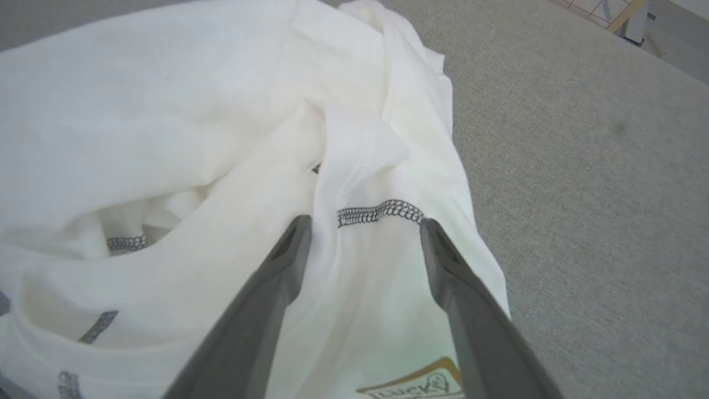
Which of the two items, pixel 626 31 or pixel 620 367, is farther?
pixel 626 31

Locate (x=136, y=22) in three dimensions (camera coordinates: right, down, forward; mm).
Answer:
(-101, -82, 121)

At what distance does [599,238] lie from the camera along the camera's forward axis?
0.152 metres

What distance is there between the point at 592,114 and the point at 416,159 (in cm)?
14.5

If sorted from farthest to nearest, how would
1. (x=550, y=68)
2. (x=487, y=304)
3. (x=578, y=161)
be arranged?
(x=550, y=68) > (x=578, y=161) > (x=487, y=304)

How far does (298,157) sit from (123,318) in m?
0.094

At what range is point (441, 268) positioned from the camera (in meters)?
0.080

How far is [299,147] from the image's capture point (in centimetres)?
11.6

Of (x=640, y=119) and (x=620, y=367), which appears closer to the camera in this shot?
(x=620, y=367)

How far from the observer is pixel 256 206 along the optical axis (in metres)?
0.111

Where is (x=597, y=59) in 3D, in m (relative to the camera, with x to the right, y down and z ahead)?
(0.180, -0.103, 0.193)

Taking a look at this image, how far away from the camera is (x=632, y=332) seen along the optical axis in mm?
139

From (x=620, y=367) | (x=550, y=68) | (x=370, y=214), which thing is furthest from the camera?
(x=550, y=68)

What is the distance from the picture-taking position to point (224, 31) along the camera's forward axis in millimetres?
127

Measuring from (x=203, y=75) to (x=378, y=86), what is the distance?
0.083m

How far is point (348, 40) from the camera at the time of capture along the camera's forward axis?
131mm

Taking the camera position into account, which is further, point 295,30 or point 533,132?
point 533,132

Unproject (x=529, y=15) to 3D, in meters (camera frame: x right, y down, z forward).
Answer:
(0.136, -0.142, 0.205)

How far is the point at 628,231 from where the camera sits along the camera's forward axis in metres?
0.153

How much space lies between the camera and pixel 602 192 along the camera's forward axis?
0.159m

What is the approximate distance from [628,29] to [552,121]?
2.259 feet

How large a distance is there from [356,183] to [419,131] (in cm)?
4.0

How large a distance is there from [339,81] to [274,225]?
7.5 cm
